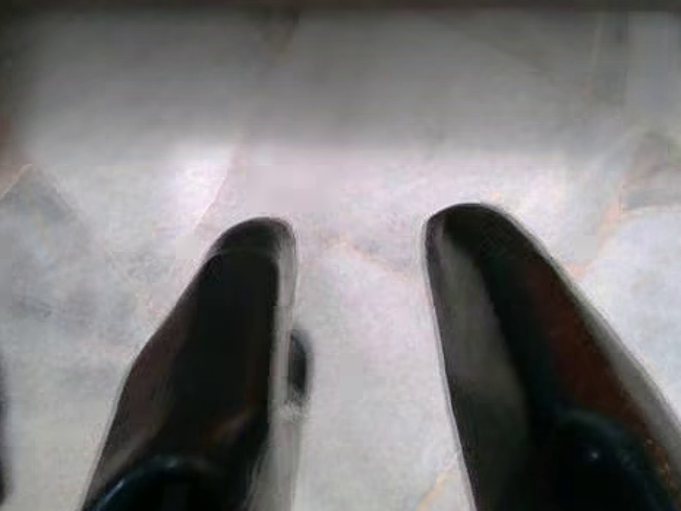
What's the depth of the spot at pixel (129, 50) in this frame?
26.7 in.
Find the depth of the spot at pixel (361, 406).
24.6 in.
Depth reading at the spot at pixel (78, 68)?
26.4 in.
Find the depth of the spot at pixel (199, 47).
26.5 in.
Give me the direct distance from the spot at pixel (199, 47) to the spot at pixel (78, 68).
5.8 in.
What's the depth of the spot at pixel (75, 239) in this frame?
24.8 in.
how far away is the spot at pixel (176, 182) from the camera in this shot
25.3 in.
